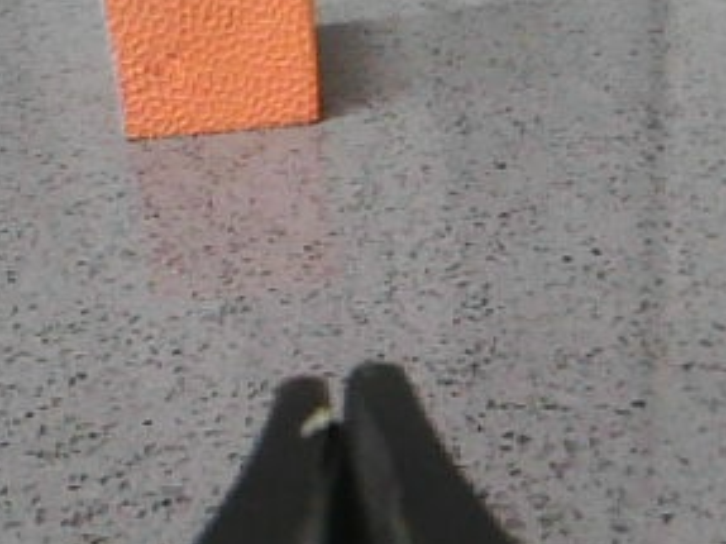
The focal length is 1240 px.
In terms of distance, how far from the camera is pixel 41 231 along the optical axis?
326 mm

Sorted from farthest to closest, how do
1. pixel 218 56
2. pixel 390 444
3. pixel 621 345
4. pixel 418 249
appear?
1. pixel 218 56
2. pixel 418 249
3. pixel 621 345
4. pixel 390 444

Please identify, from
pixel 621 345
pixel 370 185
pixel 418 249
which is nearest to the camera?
pixel 621 345

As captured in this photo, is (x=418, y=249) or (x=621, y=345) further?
(x=418, y=249)

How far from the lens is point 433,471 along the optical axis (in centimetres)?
9.4

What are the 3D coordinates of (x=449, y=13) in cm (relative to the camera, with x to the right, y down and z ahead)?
(3.1, -9.2, 43.7)

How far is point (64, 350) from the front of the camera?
0.918 ft

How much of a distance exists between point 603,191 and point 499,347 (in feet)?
0.240

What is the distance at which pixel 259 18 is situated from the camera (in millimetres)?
350

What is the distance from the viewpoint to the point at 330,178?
339 millimetres

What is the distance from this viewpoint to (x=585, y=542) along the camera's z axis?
222 millimetres

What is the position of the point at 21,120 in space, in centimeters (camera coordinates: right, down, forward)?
(-10.7, -4.7, 38.6)

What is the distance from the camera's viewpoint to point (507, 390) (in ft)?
0.845

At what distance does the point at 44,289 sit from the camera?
0.302 m

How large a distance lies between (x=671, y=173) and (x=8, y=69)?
0.229 metres

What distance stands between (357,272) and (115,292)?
0.058m

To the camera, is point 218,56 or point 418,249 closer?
point 418,249

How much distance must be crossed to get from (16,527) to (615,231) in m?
0.155

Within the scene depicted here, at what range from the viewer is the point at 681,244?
298 millimetres

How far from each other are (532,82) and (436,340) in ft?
0.447

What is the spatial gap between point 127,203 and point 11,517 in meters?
0.117

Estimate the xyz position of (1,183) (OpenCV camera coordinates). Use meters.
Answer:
(-0.102, -0.025, 0.350)
